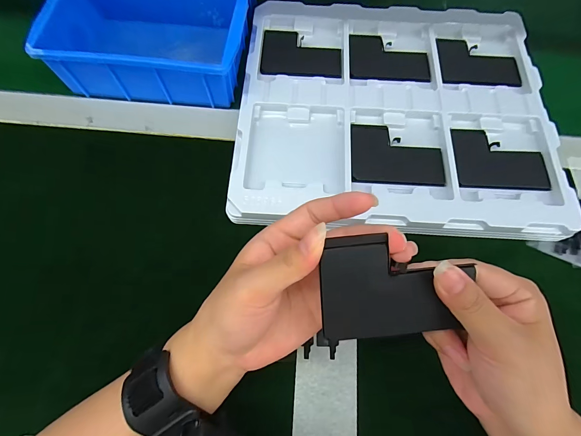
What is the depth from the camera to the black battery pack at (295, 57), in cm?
36.0
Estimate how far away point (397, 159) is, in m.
0.31
